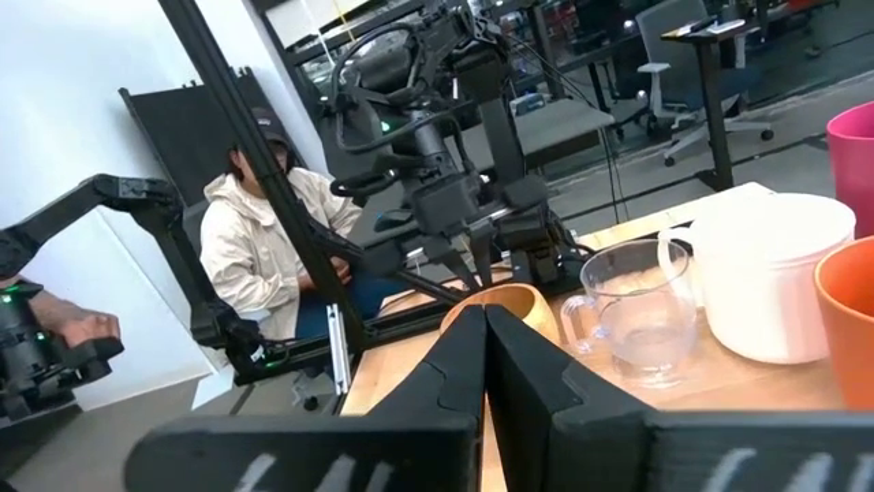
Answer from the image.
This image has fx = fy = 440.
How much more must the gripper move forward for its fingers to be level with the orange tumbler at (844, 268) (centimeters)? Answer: 10.7 centimeters
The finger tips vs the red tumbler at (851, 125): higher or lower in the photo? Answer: Lower
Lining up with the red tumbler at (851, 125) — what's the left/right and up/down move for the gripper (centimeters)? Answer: Right: 25.2 centimeters / up: 3.0 centimeters
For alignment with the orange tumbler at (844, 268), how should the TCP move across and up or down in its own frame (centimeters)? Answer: Right: 18.9 centimeters / down: 3.2 centimeters
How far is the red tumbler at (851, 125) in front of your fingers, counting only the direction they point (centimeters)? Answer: 20.0 centimeters
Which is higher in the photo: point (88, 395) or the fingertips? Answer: The fingertips
